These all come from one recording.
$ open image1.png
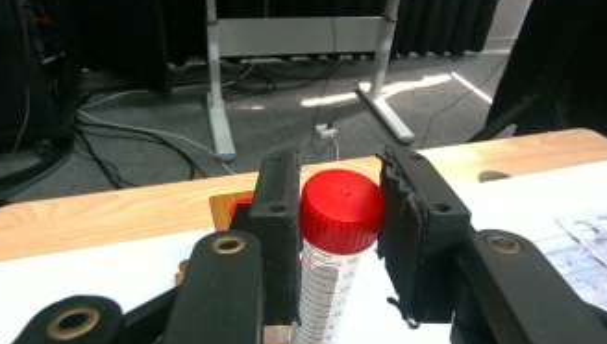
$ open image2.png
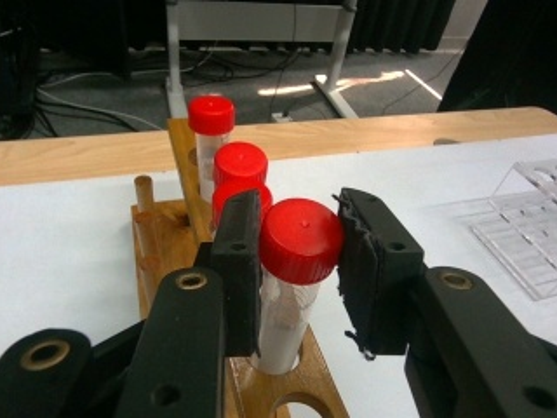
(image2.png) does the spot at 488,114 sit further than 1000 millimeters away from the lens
no

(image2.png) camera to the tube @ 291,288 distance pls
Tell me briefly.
91 millimeters or so.

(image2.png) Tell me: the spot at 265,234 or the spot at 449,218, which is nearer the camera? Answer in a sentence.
It's the spot at 265,234.

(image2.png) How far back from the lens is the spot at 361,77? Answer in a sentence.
I'd say 2060 millimeters.

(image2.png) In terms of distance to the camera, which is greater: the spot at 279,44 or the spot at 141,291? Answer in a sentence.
The spot at 279,44 is further.

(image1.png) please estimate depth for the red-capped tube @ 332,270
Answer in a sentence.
That's 97 millimeters.

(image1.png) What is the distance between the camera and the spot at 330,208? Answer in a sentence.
It's 89 millimeters away.

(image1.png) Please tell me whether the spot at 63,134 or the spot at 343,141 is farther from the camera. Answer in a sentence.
It would be the spot at 343,141.

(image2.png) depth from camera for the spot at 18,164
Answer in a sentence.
I'd say 344 millimeters.

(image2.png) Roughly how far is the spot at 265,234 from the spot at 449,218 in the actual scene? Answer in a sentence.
That's roughly 303 millimeters.

